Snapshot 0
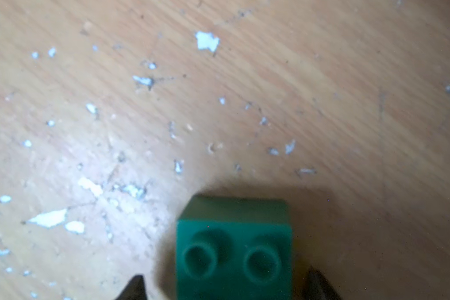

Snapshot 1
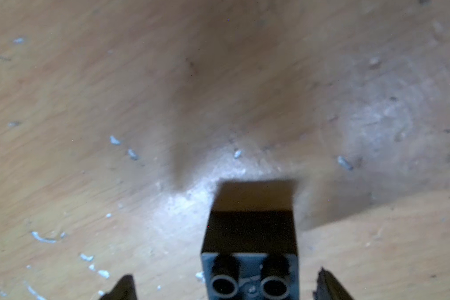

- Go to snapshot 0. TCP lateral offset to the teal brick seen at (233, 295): 0.4 centimeters to the right
